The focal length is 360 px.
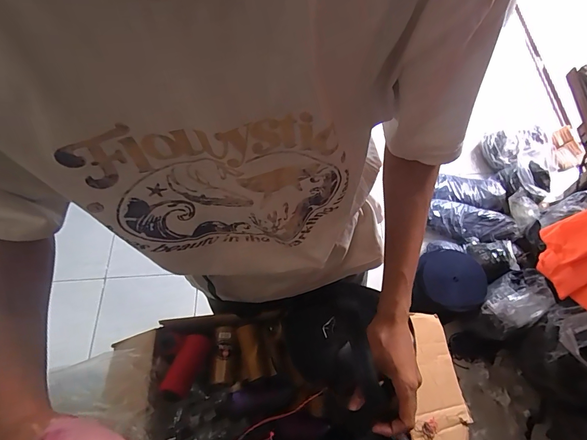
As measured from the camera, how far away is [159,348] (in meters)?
0.674

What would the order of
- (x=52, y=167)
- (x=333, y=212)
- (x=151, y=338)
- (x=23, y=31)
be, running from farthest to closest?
1. (x=151, y=338)
2. (x=333, y=212)
3. (x=52, y=167)
4. (x=23, y=31)

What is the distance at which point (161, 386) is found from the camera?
24.84 inches

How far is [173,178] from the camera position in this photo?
316 millimetres

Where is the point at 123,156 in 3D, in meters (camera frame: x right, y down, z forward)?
(-0.127, -0.048, 0.284)

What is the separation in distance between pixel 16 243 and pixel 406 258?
0.411 metres

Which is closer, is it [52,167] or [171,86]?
[171,86]

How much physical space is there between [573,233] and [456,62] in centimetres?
85.6

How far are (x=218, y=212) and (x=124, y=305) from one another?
142.8 centimetres

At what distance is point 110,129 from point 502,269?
1360 mm

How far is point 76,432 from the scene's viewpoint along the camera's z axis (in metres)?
0.256

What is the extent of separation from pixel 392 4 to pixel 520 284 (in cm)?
126.3

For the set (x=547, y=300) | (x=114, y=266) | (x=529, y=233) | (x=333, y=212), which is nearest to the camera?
(x=333, y=212)

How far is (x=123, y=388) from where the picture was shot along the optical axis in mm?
633

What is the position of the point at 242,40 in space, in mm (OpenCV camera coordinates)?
(-30, -108, 218)

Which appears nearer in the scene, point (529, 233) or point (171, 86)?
point (171, 86)

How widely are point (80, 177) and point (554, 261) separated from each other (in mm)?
1142

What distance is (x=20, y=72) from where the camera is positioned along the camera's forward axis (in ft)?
0.716

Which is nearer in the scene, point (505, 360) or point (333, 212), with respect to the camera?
point (333, 212)

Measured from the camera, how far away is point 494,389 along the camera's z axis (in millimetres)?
1160

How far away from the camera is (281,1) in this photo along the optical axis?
0.662ft

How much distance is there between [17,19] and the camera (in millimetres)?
197

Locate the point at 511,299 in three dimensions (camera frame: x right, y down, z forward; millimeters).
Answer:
(747, 273, 1150)
